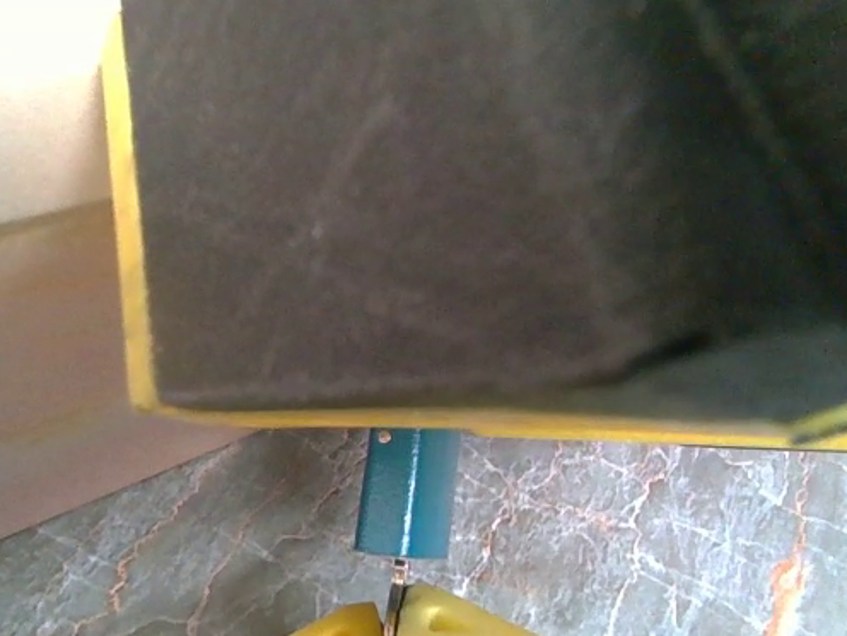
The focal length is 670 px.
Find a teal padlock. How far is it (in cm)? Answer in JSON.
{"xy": [408, 498], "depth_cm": 8.3}
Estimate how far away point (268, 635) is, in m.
0.115
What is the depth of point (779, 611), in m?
0.131
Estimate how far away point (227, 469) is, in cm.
13.0
